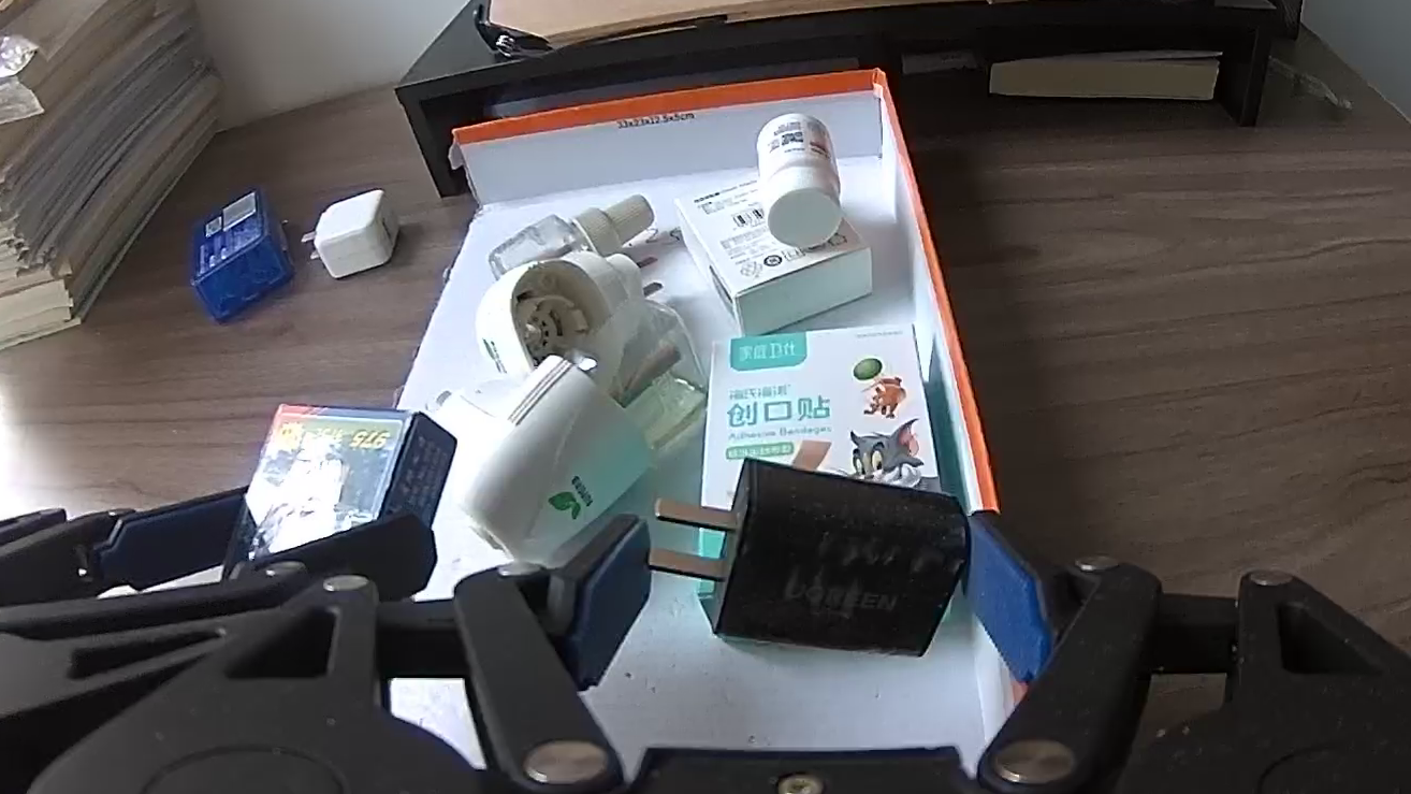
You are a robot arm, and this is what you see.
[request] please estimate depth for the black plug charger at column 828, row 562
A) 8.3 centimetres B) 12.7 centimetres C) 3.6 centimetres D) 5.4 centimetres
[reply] B
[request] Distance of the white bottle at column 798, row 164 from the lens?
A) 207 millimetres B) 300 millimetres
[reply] B
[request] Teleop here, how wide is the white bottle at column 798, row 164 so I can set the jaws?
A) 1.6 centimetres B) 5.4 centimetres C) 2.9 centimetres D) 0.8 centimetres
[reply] C
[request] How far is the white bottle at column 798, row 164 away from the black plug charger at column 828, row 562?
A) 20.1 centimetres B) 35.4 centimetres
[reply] A
